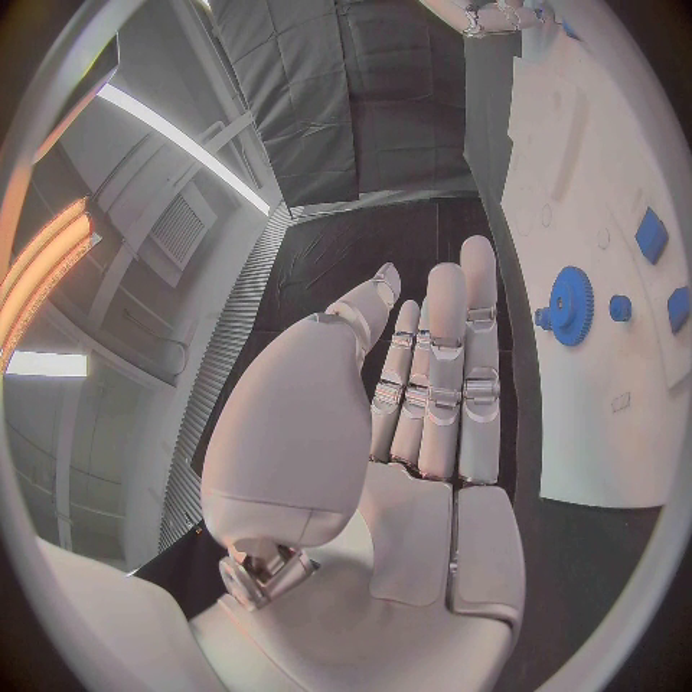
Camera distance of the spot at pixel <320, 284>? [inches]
About 42.8in
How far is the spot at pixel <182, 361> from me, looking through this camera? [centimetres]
About 135.8cm
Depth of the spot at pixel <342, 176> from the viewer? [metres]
About 1.096m
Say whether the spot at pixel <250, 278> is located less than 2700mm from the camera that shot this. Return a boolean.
True
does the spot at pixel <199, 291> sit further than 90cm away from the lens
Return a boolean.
True
